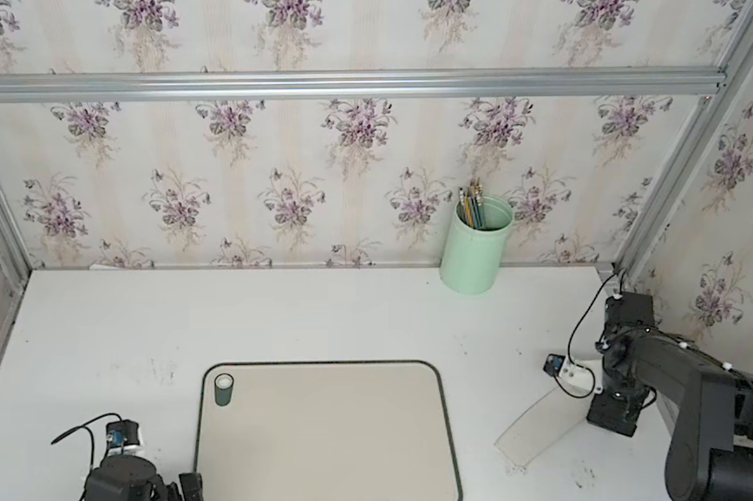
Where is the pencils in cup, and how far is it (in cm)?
(469, 207), 111.0 cm
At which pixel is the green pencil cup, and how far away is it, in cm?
(471, 261), 114.4 cm
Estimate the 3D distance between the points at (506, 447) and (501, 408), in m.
0.067
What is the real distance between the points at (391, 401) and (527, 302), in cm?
42.4
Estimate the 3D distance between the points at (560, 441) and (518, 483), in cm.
10.8
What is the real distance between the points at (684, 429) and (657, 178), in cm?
70.7
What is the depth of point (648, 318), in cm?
84.2
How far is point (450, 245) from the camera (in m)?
1.160
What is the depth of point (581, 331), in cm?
97.2
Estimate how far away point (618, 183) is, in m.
1.139
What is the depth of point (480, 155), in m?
1.104
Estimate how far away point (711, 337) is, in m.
1.055
